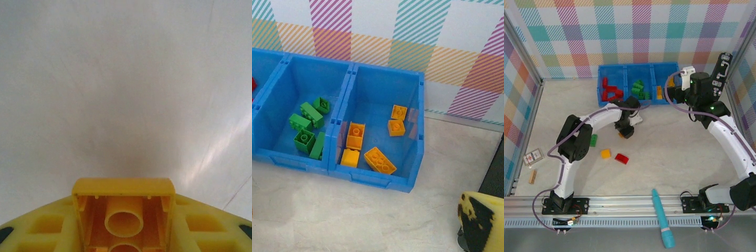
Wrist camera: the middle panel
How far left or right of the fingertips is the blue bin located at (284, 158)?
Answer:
Left 13 centimeters
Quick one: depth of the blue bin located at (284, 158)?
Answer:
38 centimeters
